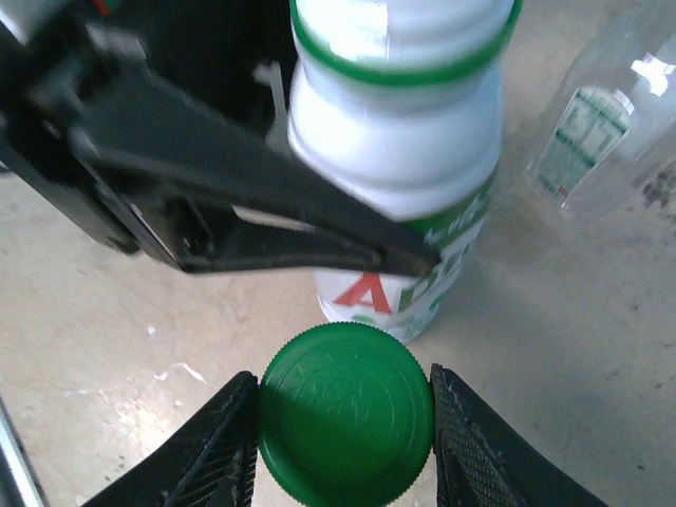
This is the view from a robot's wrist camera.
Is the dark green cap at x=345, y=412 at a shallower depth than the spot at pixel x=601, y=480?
yep

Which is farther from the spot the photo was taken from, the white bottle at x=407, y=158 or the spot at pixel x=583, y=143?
the spot at pixel x=583, y=143

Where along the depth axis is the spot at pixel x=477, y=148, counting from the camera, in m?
0.091 m

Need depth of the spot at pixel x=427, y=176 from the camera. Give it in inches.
3.5 in

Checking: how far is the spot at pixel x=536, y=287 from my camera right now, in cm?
24.2 cm

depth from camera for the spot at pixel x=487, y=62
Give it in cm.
7.5 cm

